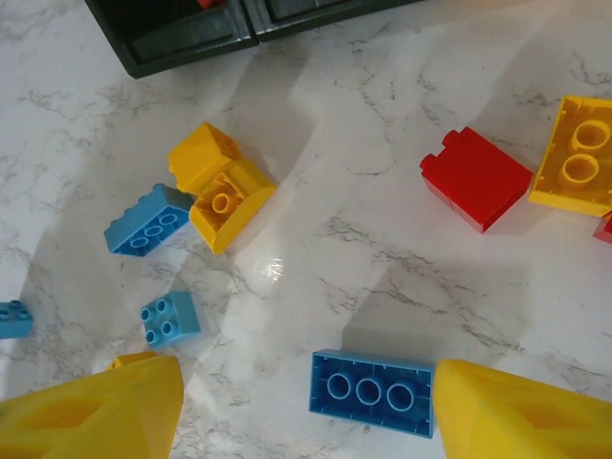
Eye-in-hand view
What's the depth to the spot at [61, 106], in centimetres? 38.6 cm
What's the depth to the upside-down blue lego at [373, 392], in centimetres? 19.4 cm
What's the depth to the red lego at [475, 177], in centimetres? 17.6 cm
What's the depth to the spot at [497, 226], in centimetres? 19.7 cm
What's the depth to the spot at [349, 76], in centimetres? 24.9 cm
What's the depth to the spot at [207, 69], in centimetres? 30.5 cm
